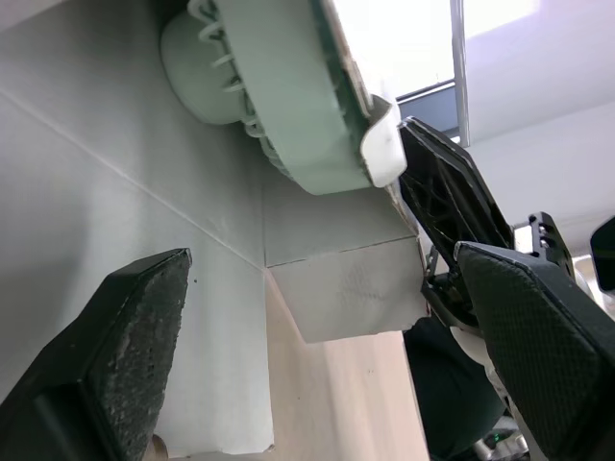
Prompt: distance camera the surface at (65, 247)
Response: It's roughly 3.8 in from the lens.

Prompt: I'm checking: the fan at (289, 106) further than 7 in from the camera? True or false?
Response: False

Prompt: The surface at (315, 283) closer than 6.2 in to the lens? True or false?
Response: False

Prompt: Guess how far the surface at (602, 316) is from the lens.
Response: Roughly 2.5 in.

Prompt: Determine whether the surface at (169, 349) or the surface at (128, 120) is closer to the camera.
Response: Closer: the surface at (169, 349)

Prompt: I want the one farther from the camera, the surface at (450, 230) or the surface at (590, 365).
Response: The surface at (450, 230), it's more distant.

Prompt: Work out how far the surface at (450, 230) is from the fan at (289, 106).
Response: ~4.0 in

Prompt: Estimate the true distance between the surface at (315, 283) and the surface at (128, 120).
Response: ~4.9 in

